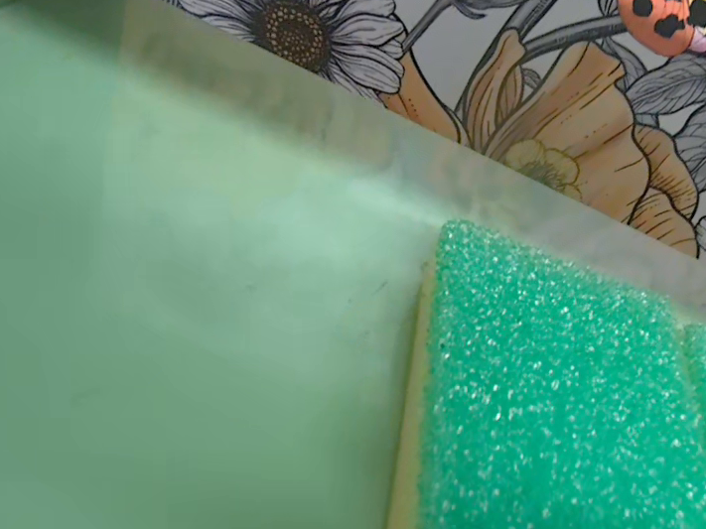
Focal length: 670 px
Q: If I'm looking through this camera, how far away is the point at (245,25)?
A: About 43.2 cm.
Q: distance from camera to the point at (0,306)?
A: Estimated at 14.6 cm.
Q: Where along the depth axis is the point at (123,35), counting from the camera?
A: 22.4 cm or so.
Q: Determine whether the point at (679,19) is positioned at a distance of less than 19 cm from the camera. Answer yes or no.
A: No
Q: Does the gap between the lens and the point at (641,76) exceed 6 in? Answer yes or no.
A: Yes
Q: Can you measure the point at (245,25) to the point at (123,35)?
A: About 21.9 cm, straight-line.
